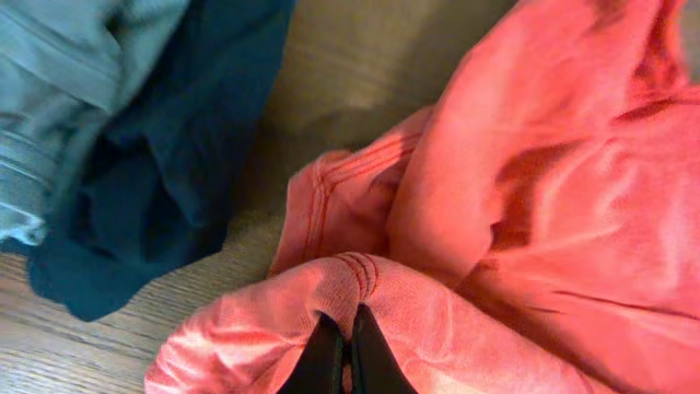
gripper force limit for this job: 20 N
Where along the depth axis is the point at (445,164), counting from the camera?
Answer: 6.9 inches
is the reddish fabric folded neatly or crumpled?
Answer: it's crumpled, with loose wrinkles and folds all over.
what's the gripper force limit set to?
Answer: the gripper force limit is 20 N.
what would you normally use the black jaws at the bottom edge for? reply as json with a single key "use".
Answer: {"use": "gripping and picking up objects"}
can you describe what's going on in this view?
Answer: a dark gripper reaches in from the bottom edge, right over a rumpled coral-red piece of fabric. more fabric in dark blue and pale blue-grey lies on the left. it's all on a brownish surface that looks like wood.
